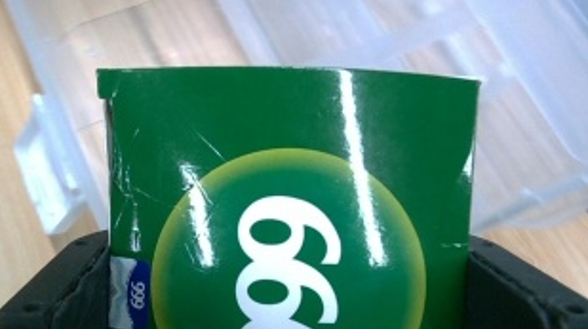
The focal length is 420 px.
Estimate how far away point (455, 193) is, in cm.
8.1
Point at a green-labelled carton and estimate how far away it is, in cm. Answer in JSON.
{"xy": [292, 177], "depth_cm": 8.0}
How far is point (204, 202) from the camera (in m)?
0.080
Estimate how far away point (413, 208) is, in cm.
8.0
